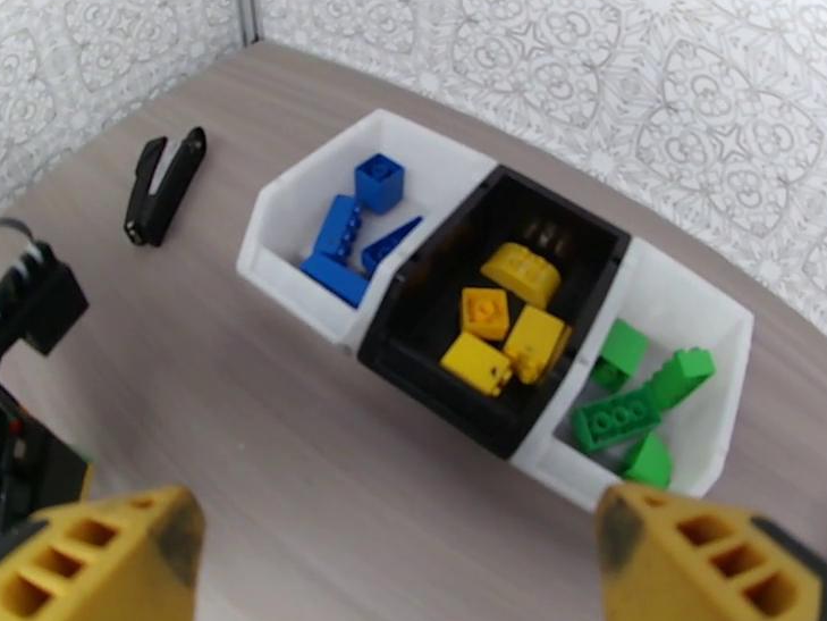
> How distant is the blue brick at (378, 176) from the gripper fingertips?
Around 34.7 centimetres.
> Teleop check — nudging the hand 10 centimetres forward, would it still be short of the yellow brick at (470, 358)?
Yes.
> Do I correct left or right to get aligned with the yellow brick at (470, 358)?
Right.
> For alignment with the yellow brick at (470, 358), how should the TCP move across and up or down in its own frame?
Right by 4.2 centimetres and down by 10.0 centimetres.
